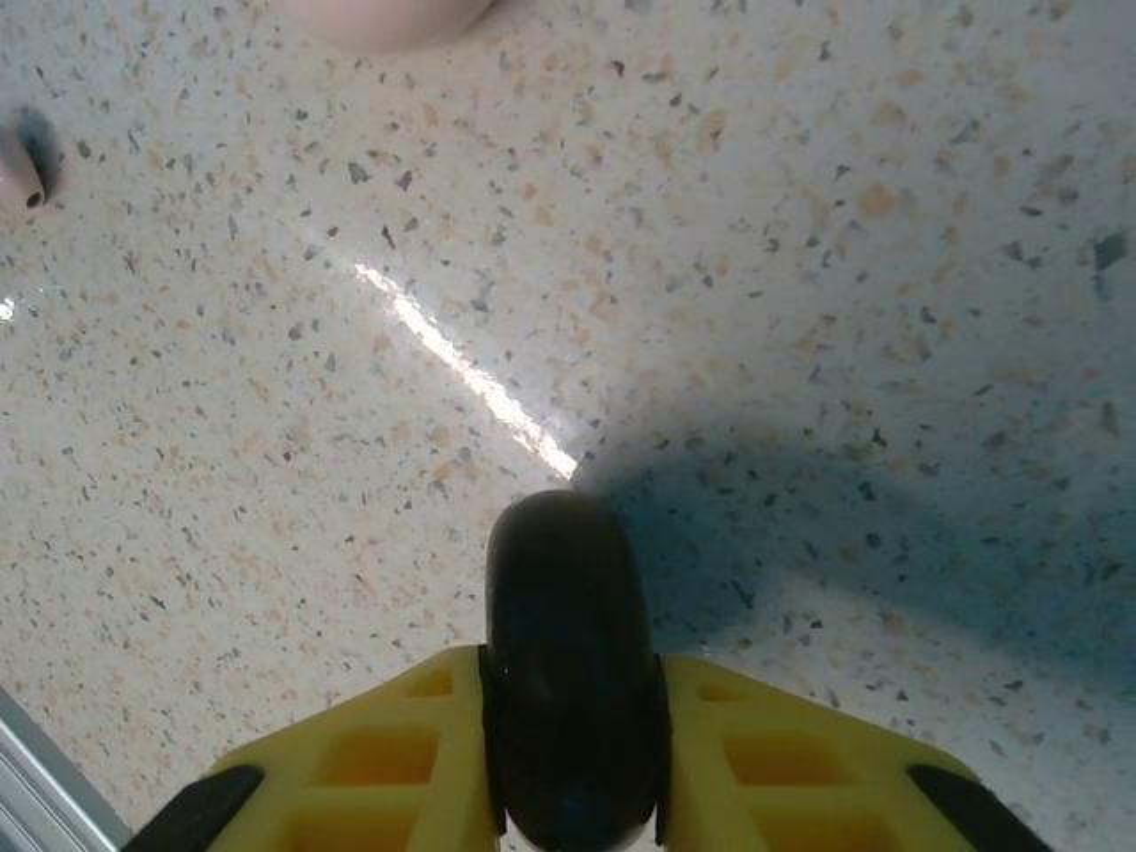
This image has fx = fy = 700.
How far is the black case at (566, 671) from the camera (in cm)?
8.3
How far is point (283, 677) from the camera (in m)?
0.169
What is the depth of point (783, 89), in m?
0.091
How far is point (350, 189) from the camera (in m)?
0.121
